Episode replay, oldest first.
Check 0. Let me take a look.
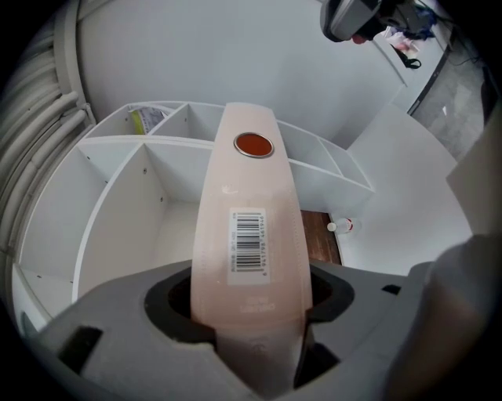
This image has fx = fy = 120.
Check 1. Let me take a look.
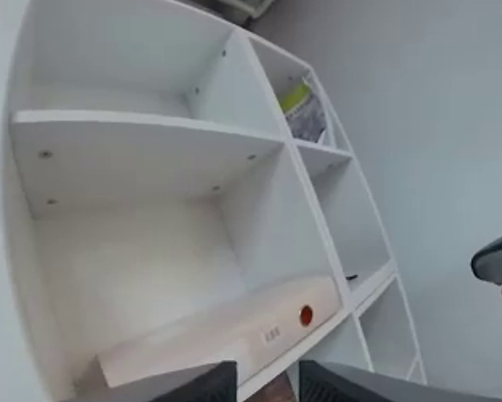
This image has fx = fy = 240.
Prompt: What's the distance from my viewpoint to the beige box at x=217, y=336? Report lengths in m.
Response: 0.212

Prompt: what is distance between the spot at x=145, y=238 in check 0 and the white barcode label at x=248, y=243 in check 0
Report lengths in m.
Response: 0.307

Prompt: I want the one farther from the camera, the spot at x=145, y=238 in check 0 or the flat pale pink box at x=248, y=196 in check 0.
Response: spot at x=145, y=238 in check 0

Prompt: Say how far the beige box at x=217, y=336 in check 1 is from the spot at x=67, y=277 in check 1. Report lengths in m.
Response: 0.288

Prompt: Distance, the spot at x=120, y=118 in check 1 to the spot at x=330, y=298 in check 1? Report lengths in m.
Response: 0.356

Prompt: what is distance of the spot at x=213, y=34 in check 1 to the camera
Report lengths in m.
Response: 0.510

